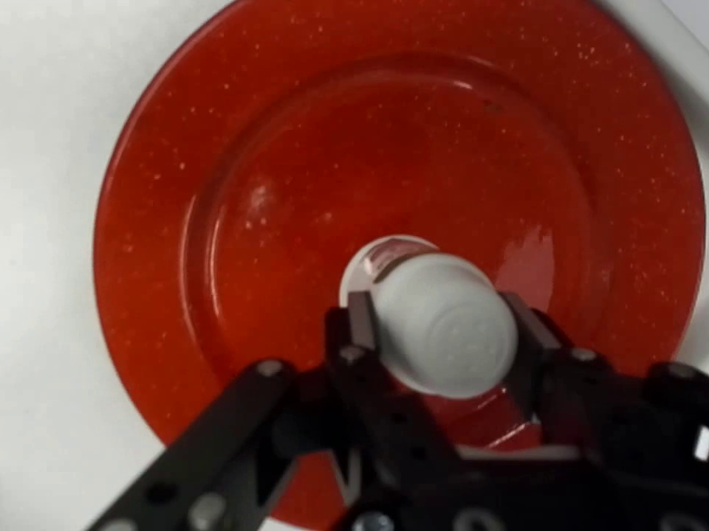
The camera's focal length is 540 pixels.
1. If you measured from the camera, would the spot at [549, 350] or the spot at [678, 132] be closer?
the spot at [549, 350]
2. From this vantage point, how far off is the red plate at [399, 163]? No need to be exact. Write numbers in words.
twenty-three centimetres
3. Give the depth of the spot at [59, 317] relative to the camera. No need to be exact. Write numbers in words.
twenty-four centimetres
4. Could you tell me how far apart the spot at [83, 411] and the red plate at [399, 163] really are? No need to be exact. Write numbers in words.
nineteen centimetres
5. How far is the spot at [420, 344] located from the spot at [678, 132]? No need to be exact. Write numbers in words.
sixteen centimetres
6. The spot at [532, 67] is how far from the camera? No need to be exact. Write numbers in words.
twenty-two centimetres
